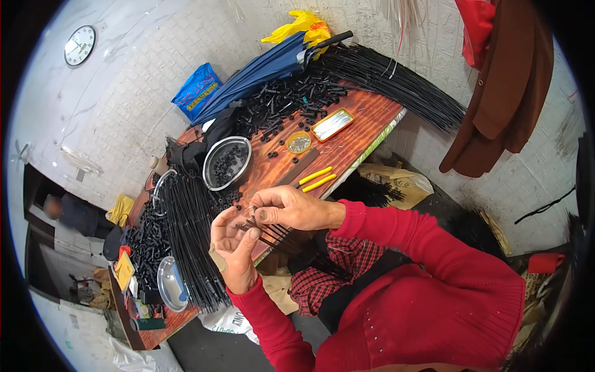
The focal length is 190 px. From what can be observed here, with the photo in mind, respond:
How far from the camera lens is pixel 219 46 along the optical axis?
1.57 m

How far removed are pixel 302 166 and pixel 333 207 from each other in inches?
13.34

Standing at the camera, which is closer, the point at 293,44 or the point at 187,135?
the point at 293,44

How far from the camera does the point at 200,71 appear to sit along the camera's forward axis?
1.44 metres

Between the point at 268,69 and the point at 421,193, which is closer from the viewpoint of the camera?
the point at 268,69

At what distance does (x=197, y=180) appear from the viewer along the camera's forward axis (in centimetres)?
68.8

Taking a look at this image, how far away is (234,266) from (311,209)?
0.14 m

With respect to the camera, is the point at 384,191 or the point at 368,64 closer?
the point at 368,64

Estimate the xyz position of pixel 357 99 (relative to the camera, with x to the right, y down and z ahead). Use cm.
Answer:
(21.4, -30.9, 65.5)

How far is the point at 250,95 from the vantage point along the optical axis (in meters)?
0.80

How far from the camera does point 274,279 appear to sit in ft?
2.55

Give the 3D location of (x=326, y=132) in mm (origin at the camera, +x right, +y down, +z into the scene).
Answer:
(85, -165, 626)

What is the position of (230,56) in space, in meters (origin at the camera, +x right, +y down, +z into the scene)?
(-0.801, -1.420, 1.733)

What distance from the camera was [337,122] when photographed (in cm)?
62.7

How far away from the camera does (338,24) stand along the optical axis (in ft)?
2.30

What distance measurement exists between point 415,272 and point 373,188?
891mm

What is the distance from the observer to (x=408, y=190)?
1168 millimetres

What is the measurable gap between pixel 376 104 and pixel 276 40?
1.895ft

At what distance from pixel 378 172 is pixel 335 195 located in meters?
0.34

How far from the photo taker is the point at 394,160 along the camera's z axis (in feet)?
4.34

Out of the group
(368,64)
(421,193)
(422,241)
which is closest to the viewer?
(422,241)

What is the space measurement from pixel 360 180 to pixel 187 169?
1.04 metres

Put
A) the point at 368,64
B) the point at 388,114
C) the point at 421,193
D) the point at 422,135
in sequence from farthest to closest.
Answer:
the point at 421,193
the point at 422,135
the point at 368,64
the point at 388,114
